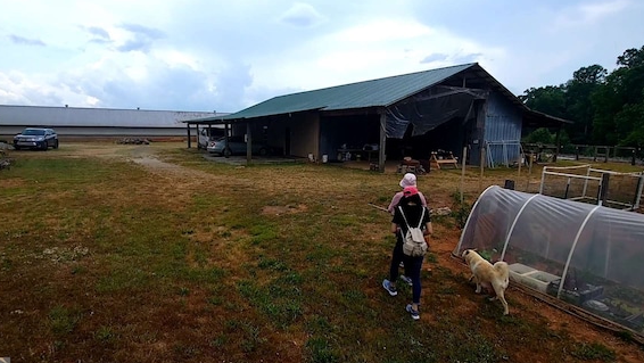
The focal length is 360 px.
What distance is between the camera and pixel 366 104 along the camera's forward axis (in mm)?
15667

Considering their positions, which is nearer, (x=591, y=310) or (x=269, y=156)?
(x=591, y=310)

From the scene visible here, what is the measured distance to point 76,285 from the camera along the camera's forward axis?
4.18m

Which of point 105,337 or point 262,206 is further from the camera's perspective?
point 262,206

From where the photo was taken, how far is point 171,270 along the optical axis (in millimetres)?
4697

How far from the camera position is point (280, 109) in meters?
22.8

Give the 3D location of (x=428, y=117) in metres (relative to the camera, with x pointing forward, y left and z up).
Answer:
(16.62, -4.93, 2.97)

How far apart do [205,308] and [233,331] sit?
21.6 inches

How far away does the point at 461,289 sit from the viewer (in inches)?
180

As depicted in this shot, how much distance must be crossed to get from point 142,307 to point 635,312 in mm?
5096

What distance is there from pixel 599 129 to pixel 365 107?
38.4 meters

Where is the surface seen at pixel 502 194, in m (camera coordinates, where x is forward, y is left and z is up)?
(5.57, -2.78, -0.19)

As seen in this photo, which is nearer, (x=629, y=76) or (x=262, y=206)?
(x=262, y=206)

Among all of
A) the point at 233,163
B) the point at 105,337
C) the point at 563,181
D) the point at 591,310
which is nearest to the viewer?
the point at 105,337

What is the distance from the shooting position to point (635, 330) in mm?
3671

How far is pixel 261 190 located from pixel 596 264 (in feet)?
25.7

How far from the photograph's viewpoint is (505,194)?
18.2ft

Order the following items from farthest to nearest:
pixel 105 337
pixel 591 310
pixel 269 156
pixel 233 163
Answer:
pixel 269 156, pixel 233 163, pixel 591 310, pixel 105 337

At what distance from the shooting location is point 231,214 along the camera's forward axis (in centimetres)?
758

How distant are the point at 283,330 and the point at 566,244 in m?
3.57

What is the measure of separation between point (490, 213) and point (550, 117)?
1864cm

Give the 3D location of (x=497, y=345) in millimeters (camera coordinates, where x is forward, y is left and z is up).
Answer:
(3446, -1658, -1547)

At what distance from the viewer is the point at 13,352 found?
2956 mm
